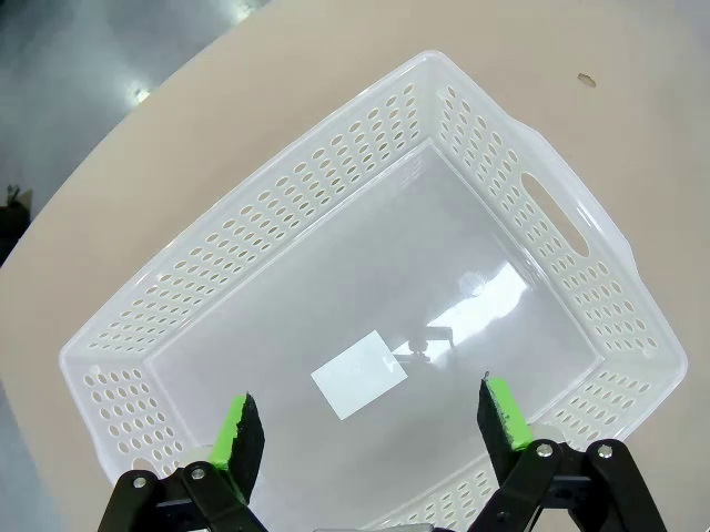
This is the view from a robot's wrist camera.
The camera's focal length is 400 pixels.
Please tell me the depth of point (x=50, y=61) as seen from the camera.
roughly 153.0 cm
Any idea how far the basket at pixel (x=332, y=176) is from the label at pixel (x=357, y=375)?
roughly 12.0 cm
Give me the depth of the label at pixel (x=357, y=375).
roughly 24.1 cm
